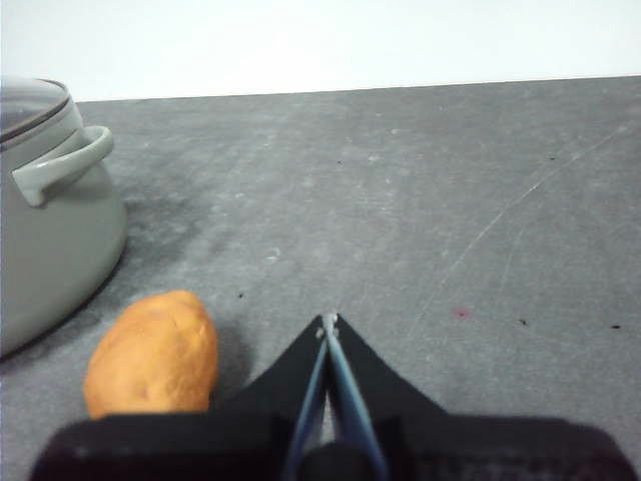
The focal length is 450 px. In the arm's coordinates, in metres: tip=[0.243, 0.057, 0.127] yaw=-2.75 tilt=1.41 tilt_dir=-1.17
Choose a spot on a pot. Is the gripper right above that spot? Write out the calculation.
Pot: at (63, 209)
Going straight down, the gripper lands: below the picture
Offset right in the picture ~ -0.176 m
Offset up in the picture ~ 0.164 m
Picture right, in the arm's axes = (cos(yaw), sin(yaw)) = (cos(-2.75), sin(-2.75)) = (-0.924, -0.382)
Picture up, in the arm's axes = (-sin(yaw), cos(yaw)) = (0.382, -0.924)
Move = offset right * picture right + offset up * picture up = -0.176 * (-0.924, -0.382) + 0.164 * (0.382, -0.924) = (0.225, -0.084) m
Target = tip + move = (0.243, 0.057) + (0.225, -0.084) = (0.468, -0.027) m
Length of the move = sqrt(0.225**2 + (-0.084)**2) = 0.240 m
Lined up (within 0.02 m)? 0.240 >= 0.02, so no
